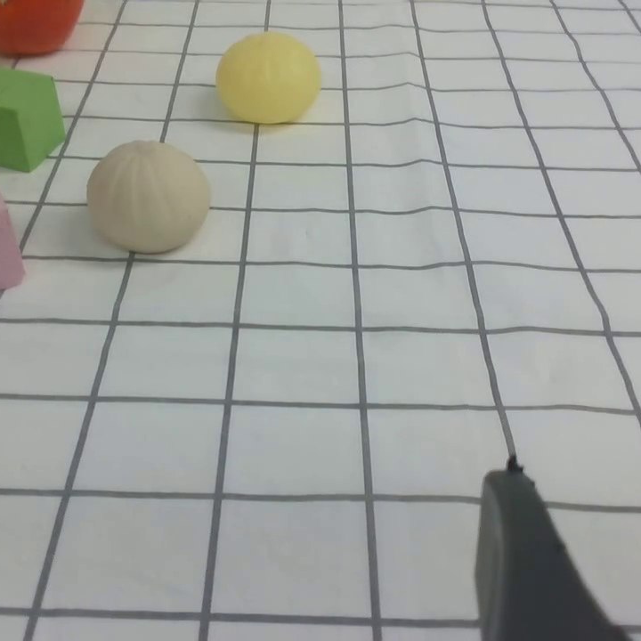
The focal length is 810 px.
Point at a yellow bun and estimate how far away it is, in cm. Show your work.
Position in the image: (270, 65)
Edges: (216, 77), (320, 77)
Size in the image = 320 - 216 = 104 px
Physical size ~ 5.4 cm
Distance from the camera = focal length * physical size / size in the image = 810 * 5.4 / 104 = 42.1 cm
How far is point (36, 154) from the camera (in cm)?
39.5
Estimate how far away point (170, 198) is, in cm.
33.0
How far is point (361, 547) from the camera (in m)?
0.25
